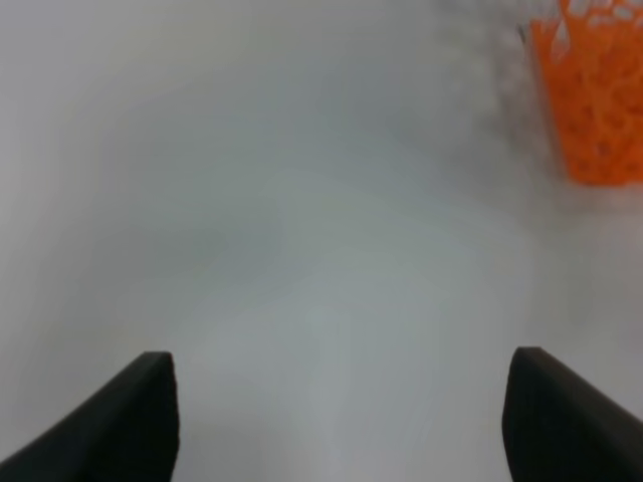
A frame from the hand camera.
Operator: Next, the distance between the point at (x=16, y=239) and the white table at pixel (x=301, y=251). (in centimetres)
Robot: 17.9
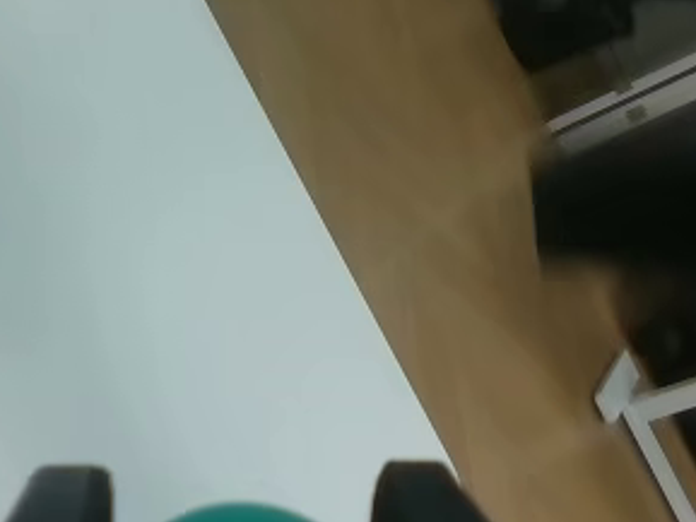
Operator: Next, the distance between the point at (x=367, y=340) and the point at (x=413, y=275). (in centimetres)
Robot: 152.3
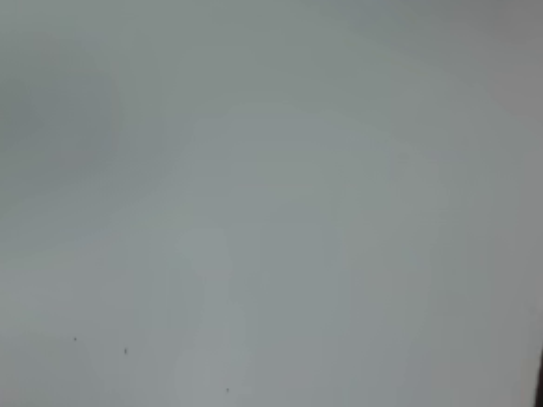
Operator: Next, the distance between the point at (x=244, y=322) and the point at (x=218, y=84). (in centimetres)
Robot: 8.9
